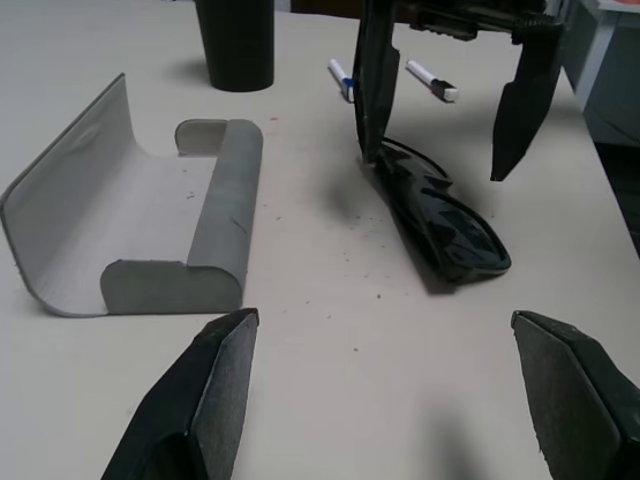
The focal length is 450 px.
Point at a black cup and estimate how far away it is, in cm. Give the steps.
Position in the image: (238, 24)
Endpoints: (203, 44), (272, 44)
Size in pixels = 272 - 203 = 69 px
Real size ≈ 5.9 cm
Depth = focal length × real size / size in pixels = 450 × 5.9 / 69 = 38.5 cm
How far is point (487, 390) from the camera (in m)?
0.165
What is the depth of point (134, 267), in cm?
17.9
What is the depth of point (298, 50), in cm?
52.0
